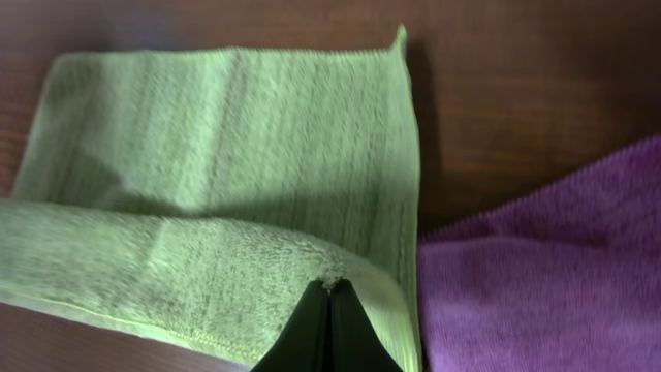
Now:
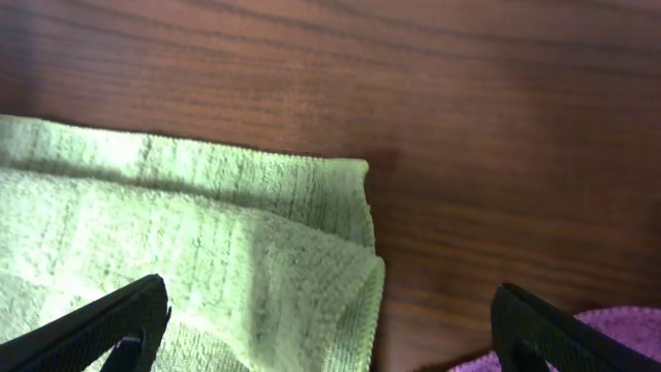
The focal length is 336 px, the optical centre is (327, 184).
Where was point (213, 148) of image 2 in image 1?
[293, 54]
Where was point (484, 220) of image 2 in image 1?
[531, 87]
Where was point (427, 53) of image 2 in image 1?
out of view
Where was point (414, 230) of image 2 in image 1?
[468, 101]
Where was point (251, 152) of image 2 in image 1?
[325, 54]
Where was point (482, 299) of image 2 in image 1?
[530, 150]
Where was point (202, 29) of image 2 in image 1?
out of view
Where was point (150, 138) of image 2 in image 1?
[238, 52]
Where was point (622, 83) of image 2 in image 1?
out of view
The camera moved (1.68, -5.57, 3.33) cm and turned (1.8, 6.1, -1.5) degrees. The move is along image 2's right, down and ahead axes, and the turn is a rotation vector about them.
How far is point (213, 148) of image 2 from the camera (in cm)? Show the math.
In image 1: (293, 54)
Lens distortion: small
With the camera's turn undone = (293, 54) rotated by (-1.8, -6.1, 1.5) degrees = (260, 63)
Disparity in y = 63 - 148 = -85 px
Pixels from centre = 63 - 184 = -121 px
Depth = (focal length * move down - pixels from centre * move ahead) / disparity = (336 * (-5.57) - (-121) * 3.33) / (-85) = (-1871.52 - (-402.93)) / (-85) = -1468.59 / (-85) = 17.3 cm
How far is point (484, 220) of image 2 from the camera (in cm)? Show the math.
In image 1: (531, 87)
Lens distortion: small
With the camera's turn undone = (531, 87) rotated by (-1.8, -6.1, 1.5) degrees = (486, 108)
Disparity in y = 108 - 220 = -112 px
Pixels from centre = 108 - 184 = -76 px
Depth = (focal length * move down - pixels from centre * move ahead) / disparity = (336 * (-5.57) - (-76) * 3.33) / (-112) = (-1871.52 - (-253.08)) / (-112) = -1618.44 / (-112) = 14.5 cm
